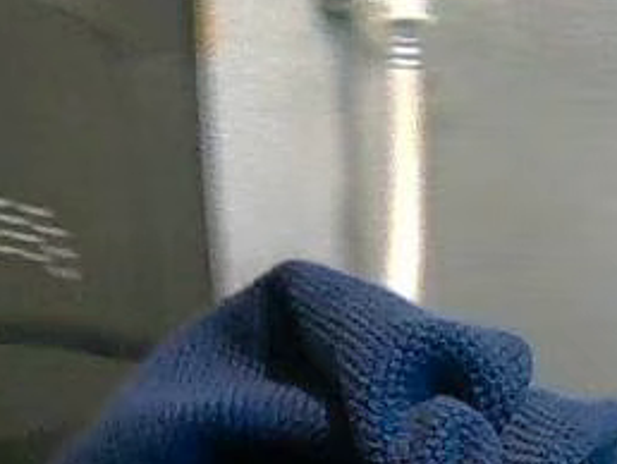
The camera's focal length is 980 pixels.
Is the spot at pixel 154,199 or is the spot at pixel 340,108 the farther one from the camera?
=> Between the spot at pixel 340,108 and the spot at pixel 154,199, the one that lies farther from the camera is the spot at pixel 340,108.
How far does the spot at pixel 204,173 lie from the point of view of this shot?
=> The camera is separated from the spot at pixel 204,173 by 19.9 inches.
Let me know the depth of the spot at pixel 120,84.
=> From the viewpoint of this photo, the spot at pixel 120,84 is 18.3 inches away.
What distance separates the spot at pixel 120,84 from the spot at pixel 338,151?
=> From the spot at pixel 120,84 to the spot at pixel 338,151 it is 13.4 inches.
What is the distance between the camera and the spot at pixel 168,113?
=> The distance from the camera to the spot at pixel 168,113 is 19.1 inches.
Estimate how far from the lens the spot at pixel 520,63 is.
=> Along the camera's viewing axis, the spot at pixel 520,63 is 29.6 inches out.
